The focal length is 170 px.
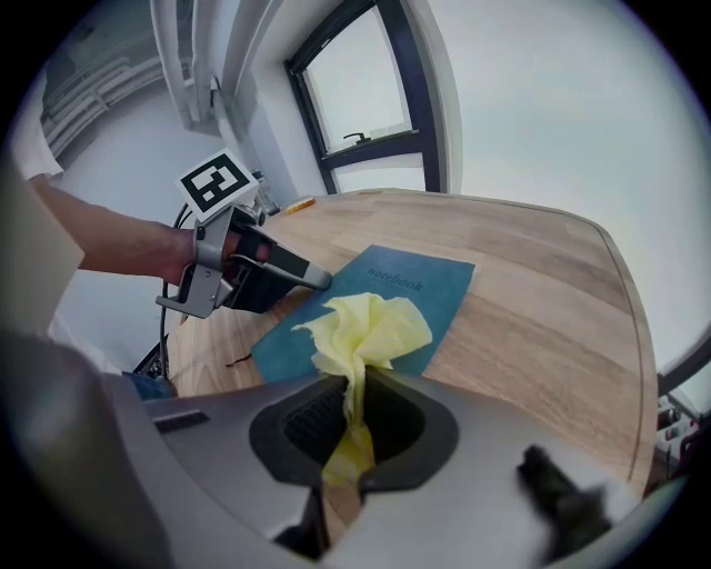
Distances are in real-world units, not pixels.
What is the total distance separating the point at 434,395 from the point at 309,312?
14.6 cm

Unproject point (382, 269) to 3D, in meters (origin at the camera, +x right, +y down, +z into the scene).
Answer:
(0.029, -0.018, 0.198)

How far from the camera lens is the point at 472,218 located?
0.852ft

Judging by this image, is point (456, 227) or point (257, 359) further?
point (456, 227)

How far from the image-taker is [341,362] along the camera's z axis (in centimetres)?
9.3

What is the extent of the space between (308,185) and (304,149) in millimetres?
280

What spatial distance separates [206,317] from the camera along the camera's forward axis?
0.126m

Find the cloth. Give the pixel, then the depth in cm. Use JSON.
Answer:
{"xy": [368, 330], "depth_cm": 10.5}

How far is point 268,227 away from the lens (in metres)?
0.620

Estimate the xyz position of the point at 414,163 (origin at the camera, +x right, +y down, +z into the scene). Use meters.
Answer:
(0.280, -0.605, 0.710)

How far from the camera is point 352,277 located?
20.4 centimetres

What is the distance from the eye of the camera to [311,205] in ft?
2.271

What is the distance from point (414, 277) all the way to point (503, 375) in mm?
119

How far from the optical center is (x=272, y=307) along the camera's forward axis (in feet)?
0.713

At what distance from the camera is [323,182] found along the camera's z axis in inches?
49.31

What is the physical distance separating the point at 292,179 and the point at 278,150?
24.6 centimetres

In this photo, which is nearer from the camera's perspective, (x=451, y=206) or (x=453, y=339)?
(x=453, y=339)
